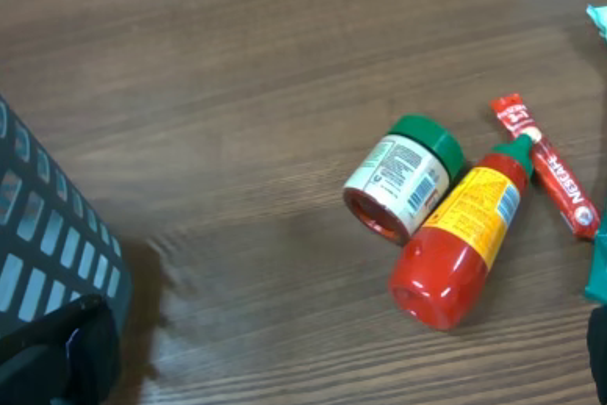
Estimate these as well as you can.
1. Moving a pointer rightward across the image, is the green cap located at column 513, row 149 reached after the green lid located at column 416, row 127?
yes
2. Viewed from the camera, which direction does the green lid move if it trades places with the green cap located at column 513, row 149: right or left?
right
